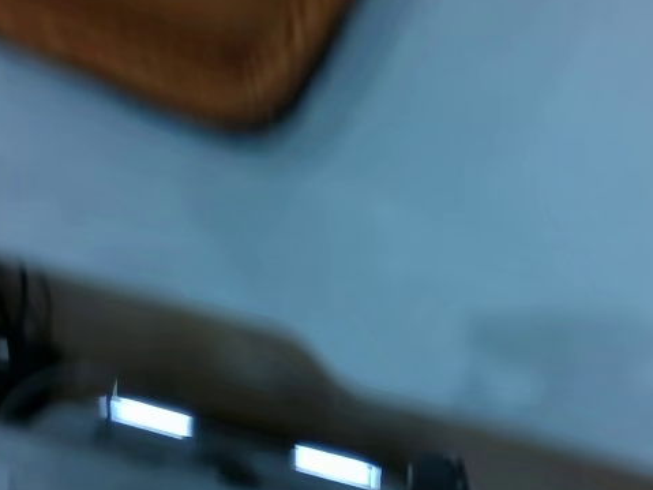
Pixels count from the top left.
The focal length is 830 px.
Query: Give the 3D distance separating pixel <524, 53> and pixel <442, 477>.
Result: Approx. 44.1 cm
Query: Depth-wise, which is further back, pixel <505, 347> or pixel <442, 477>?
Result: Pixel <505, 347>
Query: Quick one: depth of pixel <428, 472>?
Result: Approx. 11.1 cm
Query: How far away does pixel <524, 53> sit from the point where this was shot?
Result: Approx. 51.2 cm
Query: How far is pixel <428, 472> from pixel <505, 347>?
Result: Approx. 40.0 cm
